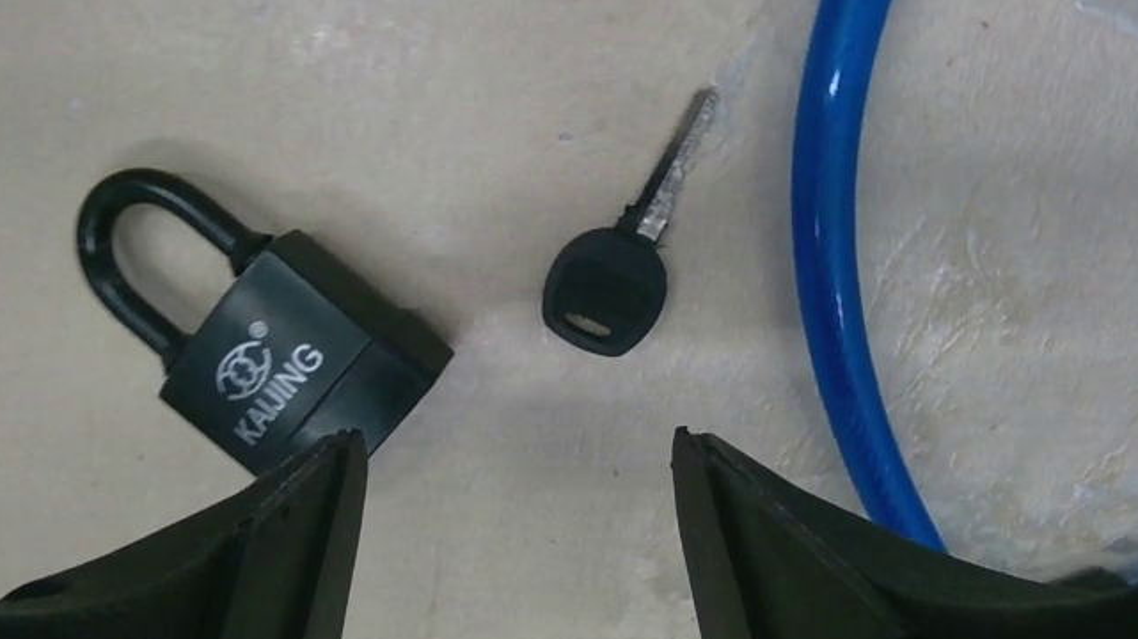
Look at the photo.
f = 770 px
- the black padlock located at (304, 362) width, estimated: 5 centimetres
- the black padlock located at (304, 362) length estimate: 9 centimetres
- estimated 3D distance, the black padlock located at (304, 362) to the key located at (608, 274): 7 centimetres
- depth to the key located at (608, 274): 17 centimetres
